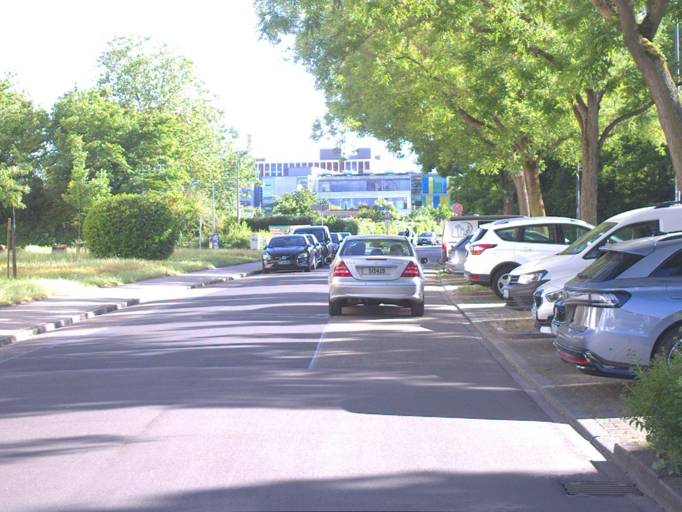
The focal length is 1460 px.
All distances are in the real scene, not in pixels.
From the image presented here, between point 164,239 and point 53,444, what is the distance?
47.2 meters

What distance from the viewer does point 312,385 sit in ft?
50.5

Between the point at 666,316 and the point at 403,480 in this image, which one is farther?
the point at 666,316

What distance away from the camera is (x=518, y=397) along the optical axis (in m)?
14.5

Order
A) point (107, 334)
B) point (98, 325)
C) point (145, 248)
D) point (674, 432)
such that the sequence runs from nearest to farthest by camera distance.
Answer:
point (674, 432) → point (107, 334) → point (98, 325) → point (145, 248)

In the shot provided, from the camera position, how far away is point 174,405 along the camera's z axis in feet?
44.2

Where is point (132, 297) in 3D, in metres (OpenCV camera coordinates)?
(-5.20, 1.04, 36.48)

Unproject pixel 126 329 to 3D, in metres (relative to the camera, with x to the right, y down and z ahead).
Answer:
(-3.68, 1.25, 25.09)

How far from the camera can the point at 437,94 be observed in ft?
142

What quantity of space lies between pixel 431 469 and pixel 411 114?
1575 inches

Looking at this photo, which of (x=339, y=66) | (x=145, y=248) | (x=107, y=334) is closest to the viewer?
(x=107, y=334)

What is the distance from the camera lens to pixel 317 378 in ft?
52.4

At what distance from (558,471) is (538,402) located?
4157 millimetres

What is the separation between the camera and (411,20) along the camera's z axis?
100.0ft

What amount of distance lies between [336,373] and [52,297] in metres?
17.6

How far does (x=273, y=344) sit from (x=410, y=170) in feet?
95.8

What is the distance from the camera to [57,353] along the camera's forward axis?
66.1 ft

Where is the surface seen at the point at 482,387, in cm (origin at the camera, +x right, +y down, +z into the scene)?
(150, 138, 1555)

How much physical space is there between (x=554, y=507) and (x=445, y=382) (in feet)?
23.1

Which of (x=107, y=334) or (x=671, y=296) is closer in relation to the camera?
(x=671, y=296)

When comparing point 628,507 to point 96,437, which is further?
point 96,437

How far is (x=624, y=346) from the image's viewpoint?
43.0 feet

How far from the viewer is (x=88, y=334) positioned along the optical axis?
24.5 meters
